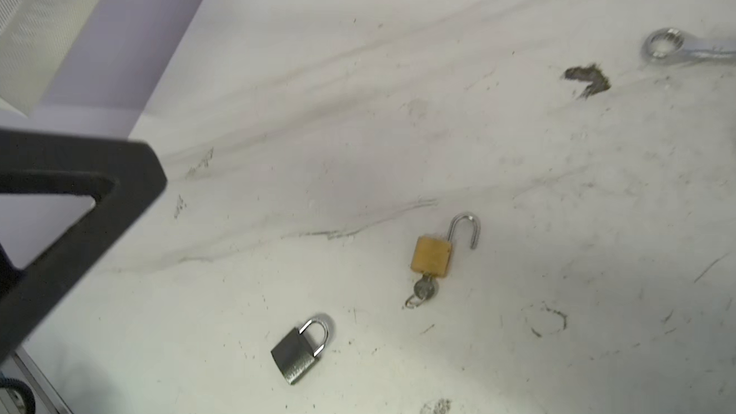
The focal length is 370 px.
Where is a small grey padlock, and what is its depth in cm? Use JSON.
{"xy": [296, 355], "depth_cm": 29.2}
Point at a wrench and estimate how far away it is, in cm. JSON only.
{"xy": [671, 47], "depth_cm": 25.0}
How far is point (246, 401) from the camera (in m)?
0.311
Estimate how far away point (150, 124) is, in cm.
52.0
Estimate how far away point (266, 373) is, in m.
0.311
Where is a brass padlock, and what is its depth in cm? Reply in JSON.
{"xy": [430, 262], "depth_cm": 26.9}
